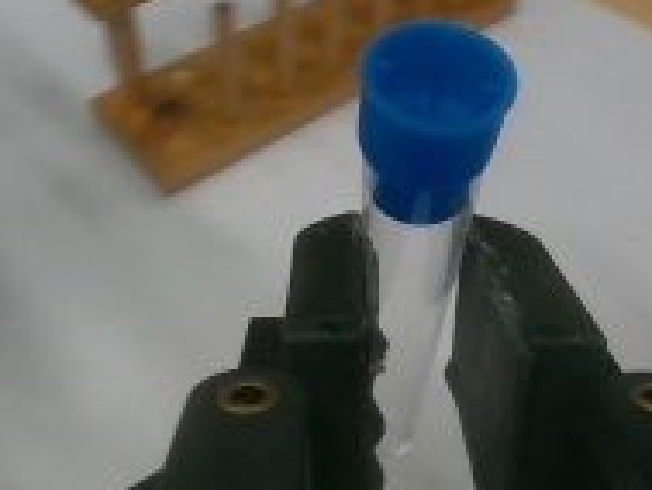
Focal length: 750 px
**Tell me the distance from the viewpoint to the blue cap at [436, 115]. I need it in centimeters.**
6.5 cm

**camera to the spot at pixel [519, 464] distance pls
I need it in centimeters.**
7.9 cm

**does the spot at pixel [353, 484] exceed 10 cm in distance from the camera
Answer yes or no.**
no

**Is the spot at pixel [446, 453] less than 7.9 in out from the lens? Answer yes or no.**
no

